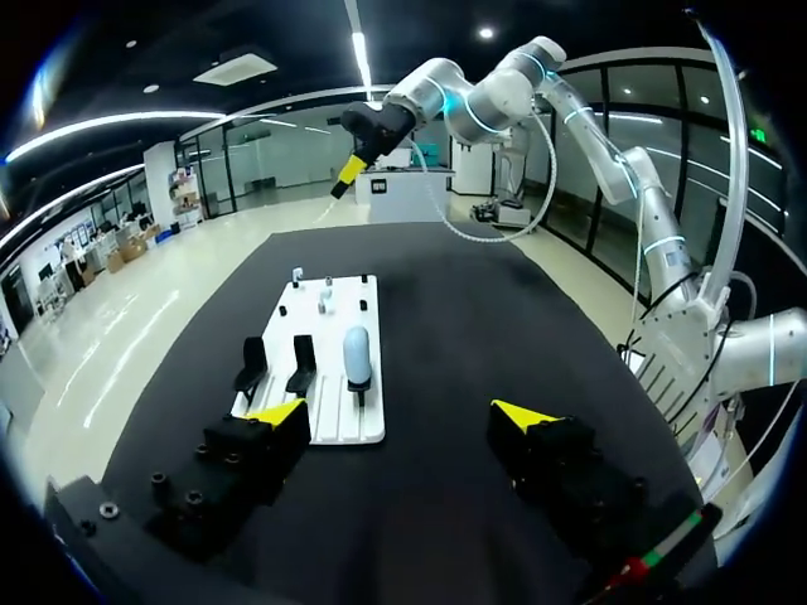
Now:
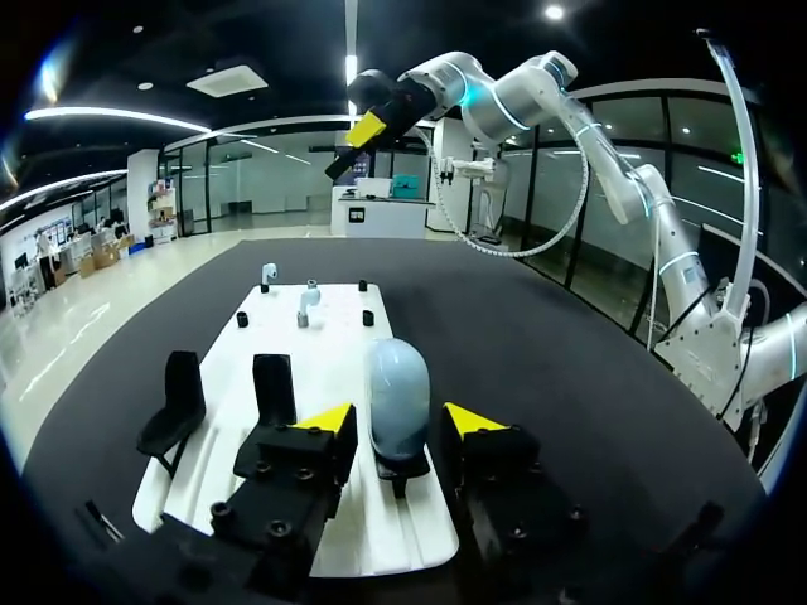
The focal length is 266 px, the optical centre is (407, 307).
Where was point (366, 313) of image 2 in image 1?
[362, 301]
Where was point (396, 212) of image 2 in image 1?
[417, 182]
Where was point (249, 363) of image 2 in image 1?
[291, 340]
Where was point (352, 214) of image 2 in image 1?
[374, 186]
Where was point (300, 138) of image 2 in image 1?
[317, 112]
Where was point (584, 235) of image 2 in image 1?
[605, 200]
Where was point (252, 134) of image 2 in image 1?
[268, 113]
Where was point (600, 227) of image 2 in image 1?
hidden
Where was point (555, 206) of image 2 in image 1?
[574, 170]
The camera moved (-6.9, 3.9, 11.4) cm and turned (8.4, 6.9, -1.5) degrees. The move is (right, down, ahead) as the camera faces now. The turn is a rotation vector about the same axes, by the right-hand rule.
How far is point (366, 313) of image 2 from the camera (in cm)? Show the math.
Match in image 1: (362, 301)
Lens distortion: small
Corrected for the turn = (362, 301) rotated by (-8.4, -6.9, 1.5) degrees = (327, 339)
Shift in x = 327 − 366 = -39 px
Pixels from centre = 327 − 407 = -80 px
Depth = (focal length × move right − pixels from centre × move ahead) ÷ shift = (266 × (-6.9) − (-80) × 11.4) ÷ (-39) = (-1835.4 − (-912)) ÷ (-39) = -923.4 ÷ (-39) = 23.7 cm
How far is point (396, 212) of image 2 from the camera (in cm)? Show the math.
Match in image 1: (417, 182)
Lens distortion: too large to triangulate
Depth ≈ 235.3 cm
